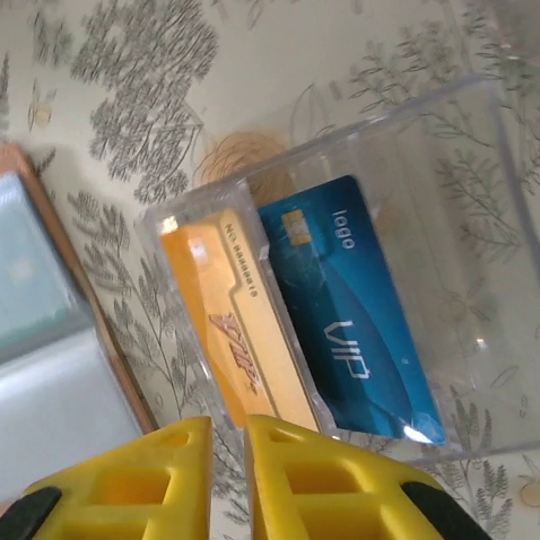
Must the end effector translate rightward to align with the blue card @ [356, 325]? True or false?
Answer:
true
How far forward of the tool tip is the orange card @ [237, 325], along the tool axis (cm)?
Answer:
6.4 centimeters
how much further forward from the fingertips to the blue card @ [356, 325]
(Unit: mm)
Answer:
48 millimeters
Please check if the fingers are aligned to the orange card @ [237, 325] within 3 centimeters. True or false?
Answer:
true
